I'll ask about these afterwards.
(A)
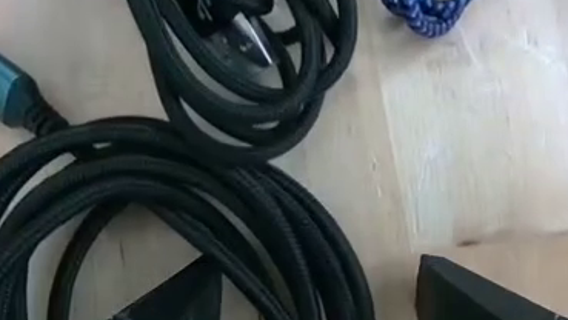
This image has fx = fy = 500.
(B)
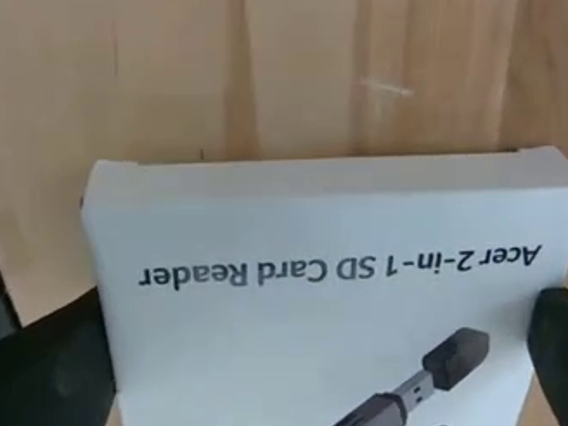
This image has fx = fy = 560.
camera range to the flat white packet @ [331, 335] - 100mm
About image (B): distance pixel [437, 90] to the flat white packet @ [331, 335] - 45mm
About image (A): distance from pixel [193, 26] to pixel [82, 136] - 33mm
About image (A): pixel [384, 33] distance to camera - 120mm
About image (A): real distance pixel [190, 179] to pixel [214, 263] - 18mm
